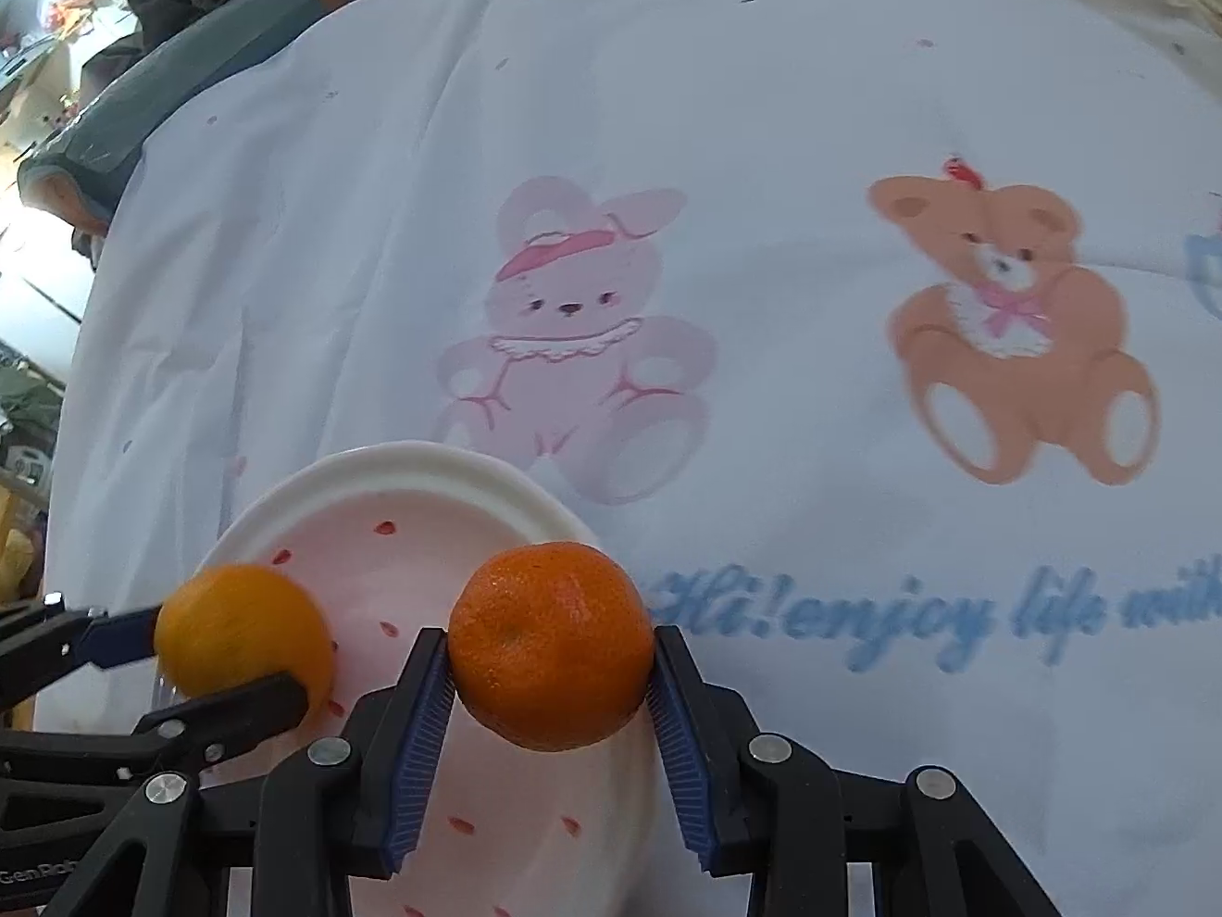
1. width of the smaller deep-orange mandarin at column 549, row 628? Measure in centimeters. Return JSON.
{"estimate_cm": 4.0}
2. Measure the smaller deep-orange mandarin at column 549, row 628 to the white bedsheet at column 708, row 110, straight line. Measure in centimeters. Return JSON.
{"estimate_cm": 25.4}
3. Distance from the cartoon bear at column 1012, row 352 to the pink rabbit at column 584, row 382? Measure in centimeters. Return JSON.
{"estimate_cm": 14.8}
